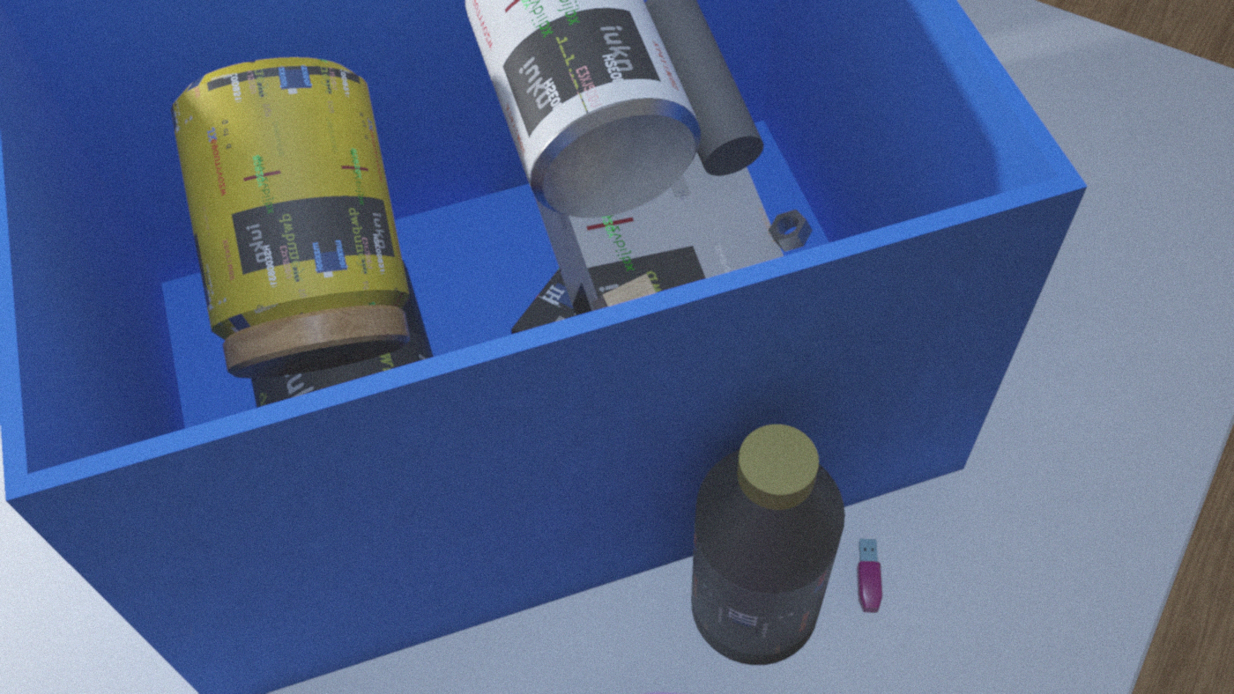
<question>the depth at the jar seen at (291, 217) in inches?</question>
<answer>19.6 inches.</answer>
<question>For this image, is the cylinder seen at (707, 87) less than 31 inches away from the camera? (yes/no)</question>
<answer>Yes.</answer>
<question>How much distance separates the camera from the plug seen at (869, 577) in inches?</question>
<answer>23.4 inches.</answer>
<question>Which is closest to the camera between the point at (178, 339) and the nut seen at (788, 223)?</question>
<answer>The nut seen at (788, 223).</answer>
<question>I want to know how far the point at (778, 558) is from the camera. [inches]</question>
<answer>19.3 inches.</answer>
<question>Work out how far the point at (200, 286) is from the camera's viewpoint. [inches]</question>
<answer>27.8 inches.</answer>
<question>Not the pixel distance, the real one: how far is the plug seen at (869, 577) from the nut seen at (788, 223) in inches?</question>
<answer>6.8 inches.</answer>
